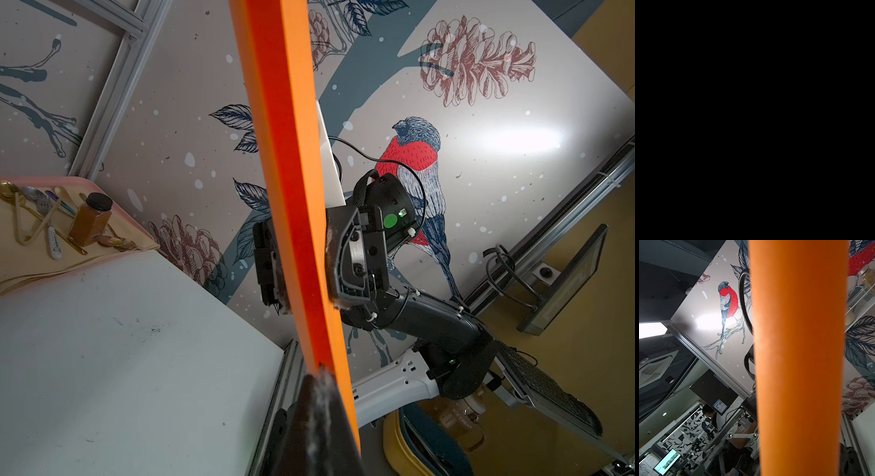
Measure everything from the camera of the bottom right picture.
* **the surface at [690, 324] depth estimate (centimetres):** 89.9
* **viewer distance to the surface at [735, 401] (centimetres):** 108.5
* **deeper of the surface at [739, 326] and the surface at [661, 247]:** surface at [661, 247]
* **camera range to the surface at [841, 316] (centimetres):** 5.5
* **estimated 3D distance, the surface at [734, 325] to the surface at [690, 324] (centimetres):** 22.7
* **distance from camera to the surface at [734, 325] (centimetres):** 82.7
